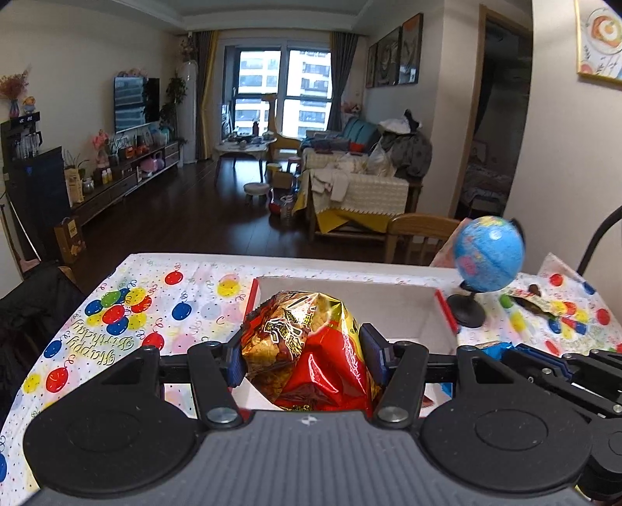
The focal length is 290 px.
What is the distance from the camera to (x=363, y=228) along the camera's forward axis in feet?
7.152

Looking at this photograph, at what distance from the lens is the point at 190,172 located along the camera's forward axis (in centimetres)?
378.1

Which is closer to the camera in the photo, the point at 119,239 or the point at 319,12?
the point at 119,239

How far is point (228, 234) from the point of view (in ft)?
7.628

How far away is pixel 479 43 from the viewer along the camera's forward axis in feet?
4.582

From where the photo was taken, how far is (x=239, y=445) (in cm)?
4.9

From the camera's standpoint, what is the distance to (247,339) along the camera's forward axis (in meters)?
0.114

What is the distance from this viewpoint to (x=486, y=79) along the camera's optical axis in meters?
3.425

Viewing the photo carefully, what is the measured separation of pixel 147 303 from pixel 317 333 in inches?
18.70

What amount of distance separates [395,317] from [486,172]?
3.836 metres

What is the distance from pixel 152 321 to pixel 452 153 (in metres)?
2.177

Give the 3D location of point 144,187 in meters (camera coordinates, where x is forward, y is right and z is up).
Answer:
(3.161, -2.034, 0.898)

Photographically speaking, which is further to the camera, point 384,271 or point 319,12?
point 319,12

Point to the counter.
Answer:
(128, 311)

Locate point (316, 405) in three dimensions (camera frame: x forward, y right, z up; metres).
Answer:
(0.108, 0.004, -0.060)

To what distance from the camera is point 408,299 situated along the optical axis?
0.421 meters

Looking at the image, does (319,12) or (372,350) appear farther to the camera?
(319,12)

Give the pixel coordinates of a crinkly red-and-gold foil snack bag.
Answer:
[307,350]

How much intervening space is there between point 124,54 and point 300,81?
9.223 ft
